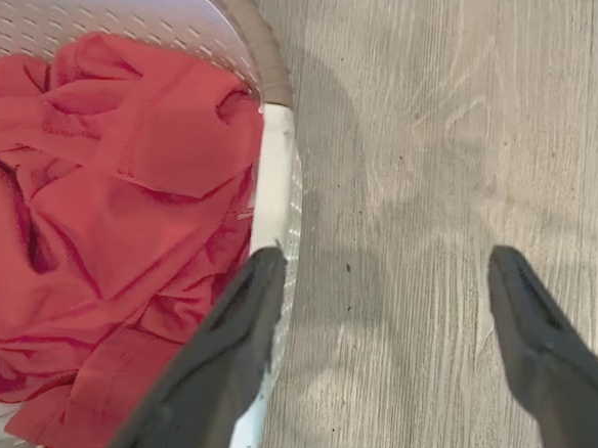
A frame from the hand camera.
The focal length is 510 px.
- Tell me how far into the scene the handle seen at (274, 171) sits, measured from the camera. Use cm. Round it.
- about 17 centimetres
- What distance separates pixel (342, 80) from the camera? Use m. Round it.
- about 0.34 metres
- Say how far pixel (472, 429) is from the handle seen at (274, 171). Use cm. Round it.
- about 24 centimetres
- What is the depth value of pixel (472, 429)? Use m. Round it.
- about 0.32 metres
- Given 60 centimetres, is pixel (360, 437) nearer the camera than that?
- yes
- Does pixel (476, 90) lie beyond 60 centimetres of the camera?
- no
